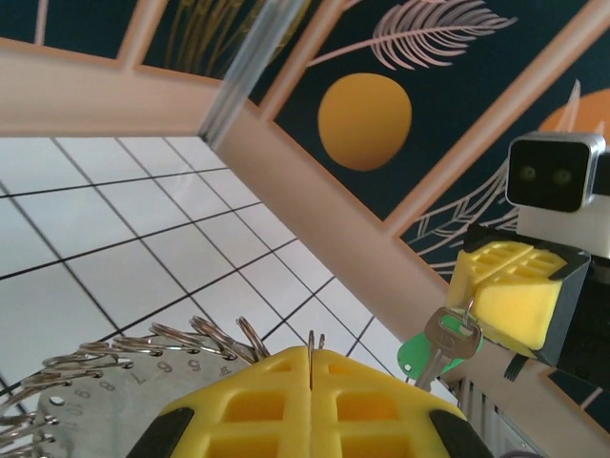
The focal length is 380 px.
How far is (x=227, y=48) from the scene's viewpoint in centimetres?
70.0

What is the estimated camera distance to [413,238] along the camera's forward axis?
711 millimetres

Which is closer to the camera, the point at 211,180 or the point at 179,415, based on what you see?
the point at 179,415

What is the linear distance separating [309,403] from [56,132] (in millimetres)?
613

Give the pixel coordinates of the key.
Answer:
(440, 344)

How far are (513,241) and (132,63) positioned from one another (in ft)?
1.90

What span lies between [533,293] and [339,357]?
129 mm

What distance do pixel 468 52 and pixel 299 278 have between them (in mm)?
456

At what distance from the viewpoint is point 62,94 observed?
1.694 feet

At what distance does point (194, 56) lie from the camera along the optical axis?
0.66 m

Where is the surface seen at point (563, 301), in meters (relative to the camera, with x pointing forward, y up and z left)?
(0.177, -0.033, -0.124)

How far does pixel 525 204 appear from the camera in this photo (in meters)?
0.23

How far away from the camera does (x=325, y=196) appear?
0.77m

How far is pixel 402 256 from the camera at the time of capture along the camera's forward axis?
72.6 cm

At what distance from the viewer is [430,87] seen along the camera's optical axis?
63.9 centimetres

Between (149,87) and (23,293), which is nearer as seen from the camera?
(23,293)

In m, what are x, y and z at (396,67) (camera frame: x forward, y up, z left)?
(0.654, 0.286, -0.164)

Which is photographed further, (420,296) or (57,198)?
(420,296)
